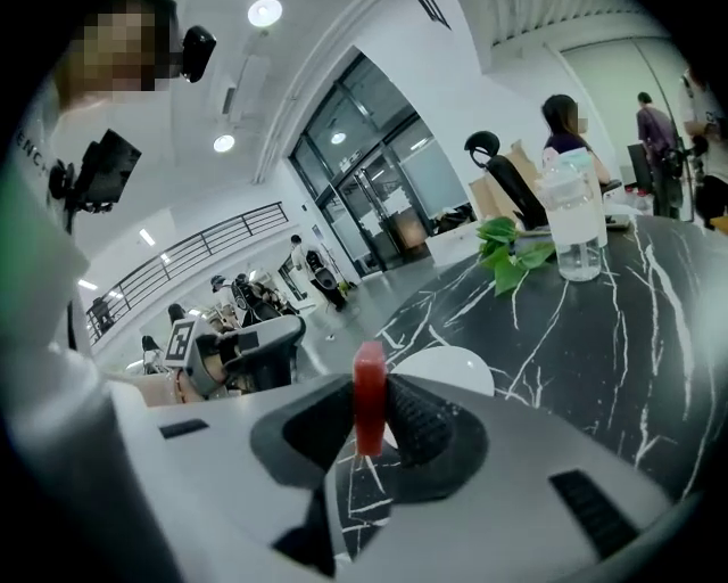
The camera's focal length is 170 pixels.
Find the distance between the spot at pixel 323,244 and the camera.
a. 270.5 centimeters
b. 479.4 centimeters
b. 479.4 centimeters

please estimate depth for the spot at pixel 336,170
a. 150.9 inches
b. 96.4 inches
a. 150.9 inches

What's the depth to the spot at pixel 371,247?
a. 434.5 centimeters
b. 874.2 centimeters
a. 434.5 centimeters

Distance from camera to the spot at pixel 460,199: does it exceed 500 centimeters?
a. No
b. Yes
a. No

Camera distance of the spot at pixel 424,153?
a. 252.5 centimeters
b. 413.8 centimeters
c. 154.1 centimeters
a. 252.5 centimeters

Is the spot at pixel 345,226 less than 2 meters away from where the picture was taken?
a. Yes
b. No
b. No

